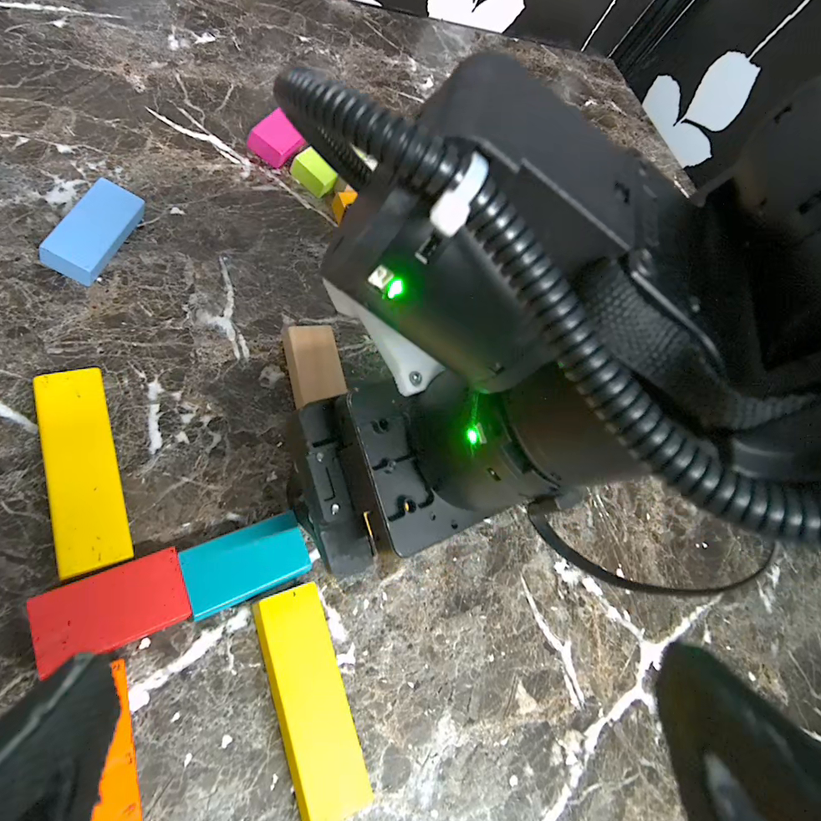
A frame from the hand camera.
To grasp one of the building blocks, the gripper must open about 3.0 cm.
